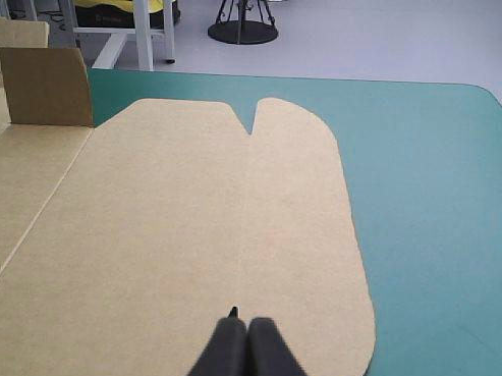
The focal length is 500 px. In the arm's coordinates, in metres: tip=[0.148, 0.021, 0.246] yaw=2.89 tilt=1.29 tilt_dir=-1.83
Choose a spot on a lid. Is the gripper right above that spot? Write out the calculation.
Lid: at (201, 235)
Going straight down, the gripper lands: below the picture
Gap right in the picture: about -0.031 m
Gap up in the picture: about 0.249 m
Picture right, in the arm's axes = (cos(yaw), sin(yaw)) = (cos(2.89), sin(2.89)) = (-0.969, 0.249)
Picture up, in the arm's axes = (-sin(yaw), cos(yaw)) = (-0.249, -0.969)
Move = gap right * picture right + gap up * picture up = -0.031 * (-0.969, 0.249) + 0.249 * (-0.249, -0.969) = (-0.032, -0.249) m
New position = tip + move = (0.148, 0.021) + (-0.032, -0.249) = (0.116, -0.228) m
Length of the move = sqrt((-0.032)^2 + (-0.249)^2) = 0.251 m
Lined up (within 0.02 m)? 0.251 >= 0.02, so no
